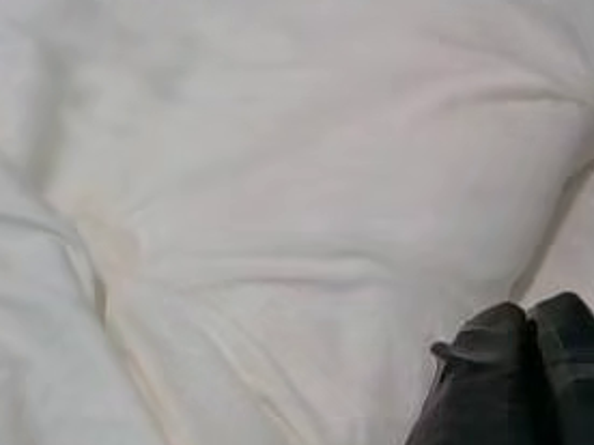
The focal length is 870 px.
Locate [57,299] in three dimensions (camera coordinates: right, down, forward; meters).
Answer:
(-0.073, 0.024, 0.287)

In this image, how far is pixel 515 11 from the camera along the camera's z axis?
0.49m

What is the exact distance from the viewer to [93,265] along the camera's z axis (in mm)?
329

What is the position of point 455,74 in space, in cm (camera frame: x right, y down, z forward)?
(8.0, -7.5, 43.4)

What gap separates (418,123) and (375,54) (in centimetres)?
6.4

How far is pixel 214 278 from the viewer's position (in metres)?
0.33

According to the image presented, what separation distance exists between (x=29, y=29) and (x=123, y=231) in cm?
15.0

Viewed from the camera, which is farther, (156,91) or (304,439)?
(156,91)

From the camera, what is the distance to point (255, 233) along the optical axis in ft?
1.14

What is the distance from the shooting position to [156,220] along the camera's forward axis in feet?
1.19

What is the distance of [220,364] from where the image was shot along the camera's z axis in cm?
28.5

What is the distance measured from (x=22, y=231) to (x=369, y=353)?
0.12 metres

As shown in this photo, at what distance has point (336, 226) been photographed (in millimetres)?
349

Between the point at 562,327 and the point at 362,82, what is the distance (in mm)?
349

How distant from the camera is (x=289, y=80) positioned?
434 millimetres

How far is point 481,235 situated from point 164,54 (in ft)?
0.66

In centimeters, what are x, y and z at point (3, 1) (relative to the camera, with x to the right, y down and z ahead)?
(-14.8, -11.4, 48.1)

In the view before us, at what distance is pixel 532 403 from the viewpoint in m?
0.08

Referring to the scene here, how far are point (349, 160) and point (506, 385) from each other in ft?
1.00
